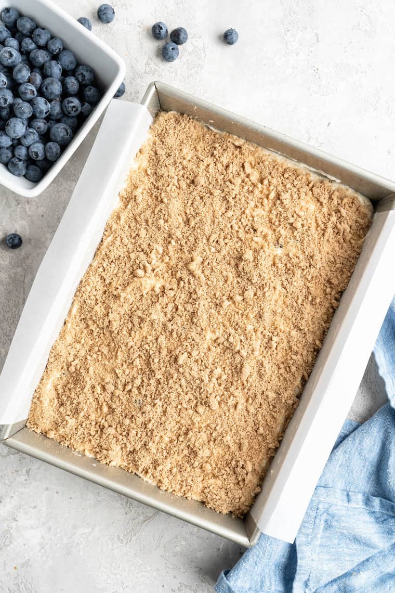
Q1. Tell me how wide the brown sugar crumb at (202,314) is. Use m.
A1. 0.224 m

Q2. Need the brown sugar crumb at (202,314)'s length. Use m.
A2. 0.320 m

